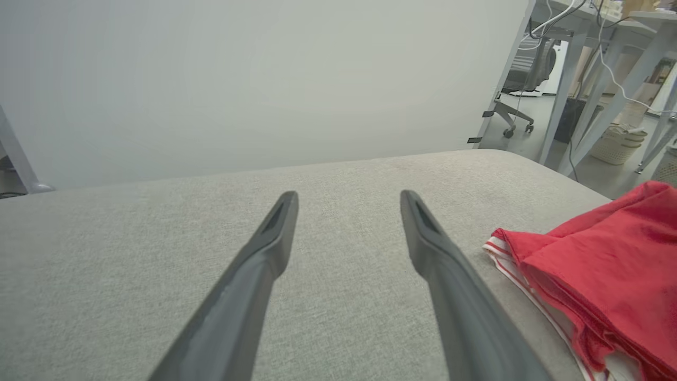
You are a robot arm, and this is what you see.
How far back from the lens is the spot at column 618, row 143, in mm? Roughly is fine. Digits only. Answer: 1522
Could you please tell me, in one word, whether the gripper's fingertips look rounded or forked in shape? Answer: Rounded
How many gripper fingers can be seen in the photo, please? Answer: There are two gripper fingers in view.
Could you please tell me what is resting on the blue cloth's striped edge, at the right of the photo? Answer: The cloth is red, not blue.
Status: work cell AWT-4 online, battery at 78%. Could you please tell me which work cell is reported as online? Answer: The work cell reported as online is AWT-4.
